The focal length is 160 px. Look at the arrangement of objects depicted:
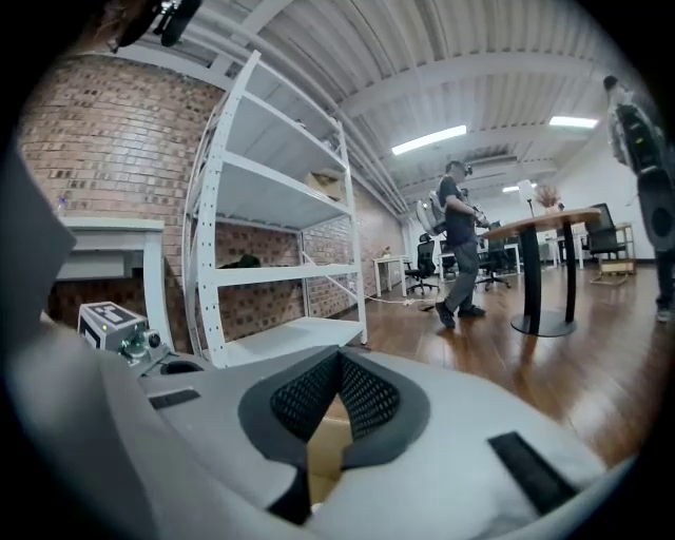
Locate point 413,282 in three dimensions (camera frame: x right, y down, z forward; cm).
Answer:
(173.9, 37.7, 338.2)

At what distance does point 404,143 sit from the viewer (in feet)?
6.321

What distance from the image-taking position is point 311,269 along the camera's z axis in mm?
727

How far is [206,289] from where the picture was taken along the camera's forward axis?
36.2cm

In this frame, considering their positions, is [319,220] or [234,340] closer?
[234,340]

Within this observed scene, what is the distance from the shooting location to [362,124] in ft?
6.984

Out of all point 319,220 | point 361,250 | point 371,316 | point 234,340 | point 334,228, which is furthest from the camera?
point 361,250

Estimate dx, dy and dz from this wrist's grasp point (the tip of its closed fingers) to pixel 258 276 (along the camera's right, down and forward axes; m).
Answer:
(-0.259, -0.014, 0.401)

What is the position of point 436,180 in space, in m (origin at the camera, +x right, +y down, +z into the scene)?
(2.728, -2.335, 3.665)

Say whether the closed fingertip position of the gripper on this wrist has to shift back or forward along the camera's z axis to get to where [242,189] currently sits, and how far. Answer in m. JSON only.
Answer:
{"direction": "forward", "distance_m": 0.519}

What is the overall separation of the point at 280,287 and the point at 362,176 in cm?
308.0

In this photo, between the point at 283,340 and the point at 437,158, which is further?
the point at 437,158

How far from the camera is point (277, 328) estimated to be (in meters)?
1.140

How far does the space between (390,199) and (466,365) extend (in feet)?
14.913

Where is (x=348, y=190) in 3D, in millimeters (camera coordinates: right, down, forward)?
(88, -576, 1149)

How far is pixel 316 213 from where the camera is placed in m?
1.070

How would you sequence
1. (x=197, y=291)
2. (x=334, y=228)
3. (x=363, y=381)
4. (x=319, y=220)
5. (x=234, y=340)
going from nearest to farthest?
1. (x=363, y=381)
2. (x=197, y=291)
3. (x=234, y=340)
4. (x=319, y=220)
5. (x=334, y=228)

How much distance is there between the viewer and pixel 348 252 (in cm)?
231.3

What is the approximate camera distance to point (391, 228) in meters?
4.670

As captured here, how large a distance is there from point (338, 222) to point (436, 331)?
5.735 ft

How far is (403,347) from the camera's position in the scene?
994mm

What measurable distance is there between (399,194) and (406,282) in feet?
7.829

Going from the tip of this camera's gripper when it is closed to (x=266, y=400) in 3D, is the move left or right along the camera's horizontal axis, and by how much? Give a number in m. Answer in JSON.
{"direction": "left", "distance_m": 0.017}

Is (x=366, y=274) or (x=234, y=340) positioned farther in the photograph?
(x=366, y=274)

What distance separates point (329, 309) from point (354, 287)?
2.105ft

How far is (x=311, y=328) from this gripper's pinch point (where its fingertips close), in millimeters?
1094

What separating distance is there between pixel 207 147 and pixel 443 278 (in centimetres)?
519.4
